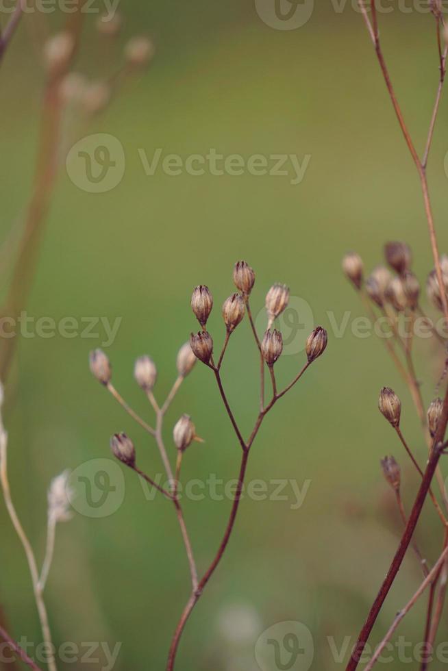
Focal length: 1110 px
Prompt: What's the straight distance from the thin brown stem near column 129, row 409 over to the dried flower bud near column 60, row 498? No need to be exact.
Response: 1 inch

